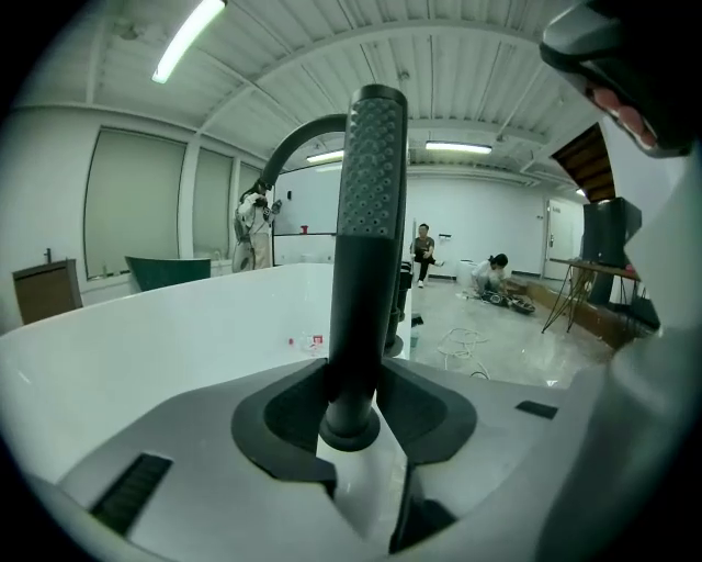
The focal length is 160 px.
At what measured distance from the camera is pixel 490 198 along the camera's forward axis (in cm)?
468.6

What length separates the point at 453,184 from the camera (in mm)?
5024

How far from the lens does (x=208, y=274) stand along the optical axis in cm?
295.8

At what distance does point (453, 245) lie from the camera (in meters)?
5.498

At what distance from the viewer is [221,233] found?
398.7 centimetres

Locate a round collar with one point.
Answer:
(349, 429)

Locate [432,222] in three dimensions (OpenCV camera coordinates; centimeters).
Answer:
(292.9, -207.2, 555.8)

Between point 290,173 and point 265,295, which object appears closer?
point 265,295

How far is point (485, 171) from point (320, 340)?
280.45 inches

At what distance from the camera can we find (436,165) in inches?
190.54

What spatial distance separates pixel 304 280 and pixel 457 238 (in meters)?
5.990

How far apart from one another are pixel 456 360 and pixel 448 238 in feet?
15.736

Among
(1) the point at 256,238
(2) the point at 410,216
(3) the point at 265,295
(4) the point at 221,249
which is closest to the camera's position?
(3) the point at 265,295

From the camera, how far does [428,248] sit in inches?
184.60

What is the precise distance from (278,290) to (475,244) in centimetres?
662.0

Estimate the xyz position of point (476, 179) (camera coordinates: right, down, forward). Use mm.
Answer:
(4542, -3649, 4702)

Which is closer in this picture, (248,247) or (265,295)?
(265,295)

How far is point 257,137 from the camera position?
3561 mm
